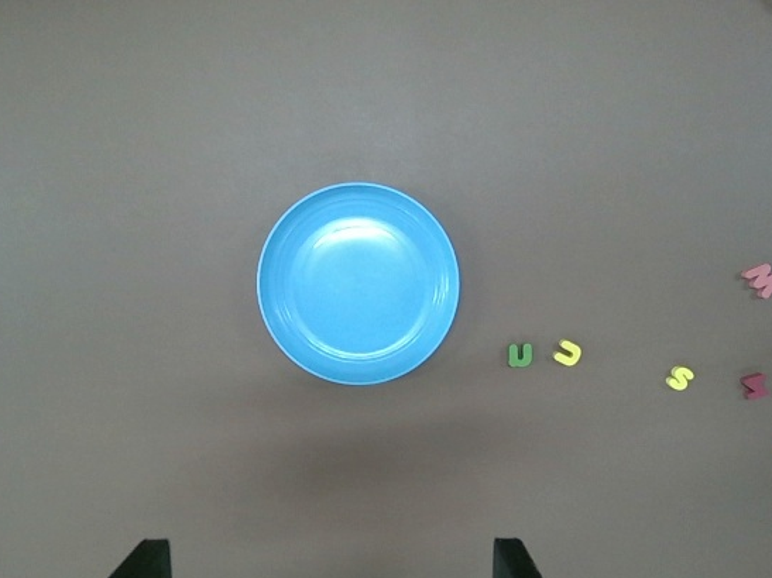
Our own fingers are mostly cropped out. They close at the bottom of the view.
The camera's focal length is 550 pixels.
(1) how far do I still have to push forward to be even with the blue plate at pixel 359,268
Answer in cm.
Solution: Approximately 39.6 cm.
